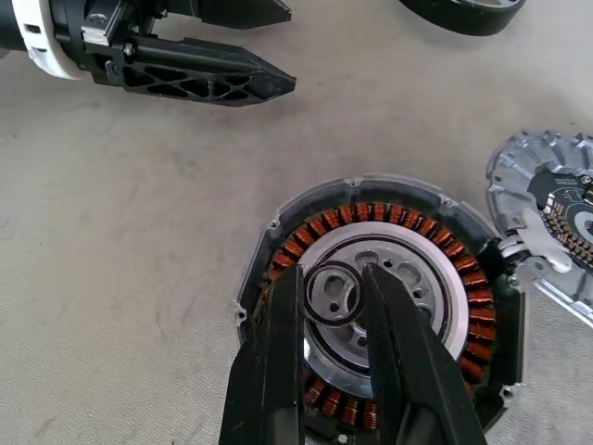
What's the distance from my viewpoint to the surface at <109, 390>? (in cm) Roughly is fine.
14
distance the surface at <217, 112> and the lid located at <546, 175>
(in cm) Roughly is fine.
15
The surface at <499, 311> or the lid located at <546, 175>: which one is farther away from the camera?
lid located at <546, 175>
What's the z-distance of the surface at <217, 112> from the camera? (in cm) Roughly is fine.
19
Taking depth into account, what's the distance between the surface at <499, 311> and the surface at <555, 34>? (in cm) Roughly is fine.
18
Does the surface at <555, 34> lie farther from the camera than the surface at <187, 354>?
yes
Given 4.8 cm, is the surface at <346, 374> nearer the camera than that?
no
